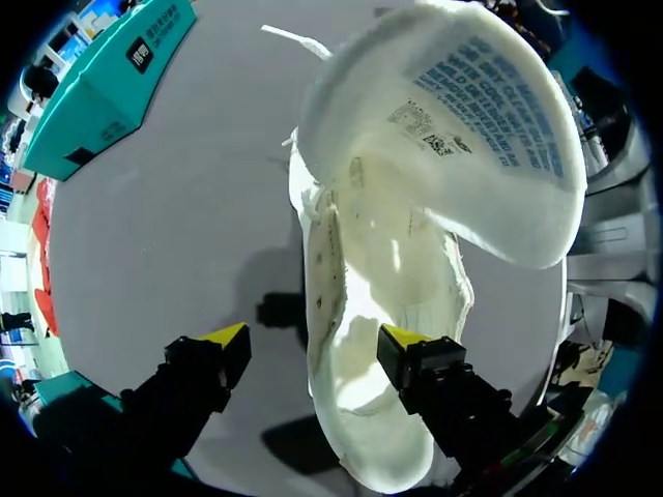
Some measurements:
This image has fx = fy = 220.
I need to know: is the spot at (434,369) nearer the camera than the spot at (139,288) is? (yes/no) -> Yes
From the camera, how far is the spot at (294,126)? -> Around 19.0 centimeters
Find the distance between the spot at (159,281) and the camera. -> Around 17.7 centimeters
Could you work out the distance between the spot at (434,369) and the spot at (180,325)? -> Around 21.4 centimeters
What's the camera's distance to the spot at (214,281)? -> Around 17.8 centimeters
What is the depth value of the spot at (286,197)? -> Around 18.4 centimeters
What's the distance between the spot at (139,288) and the spot at (159,281)? -> Around 3.6 centimeters
How far away from the viewer does the spot at (180,325) sit? -> Around 17.3 centimeters
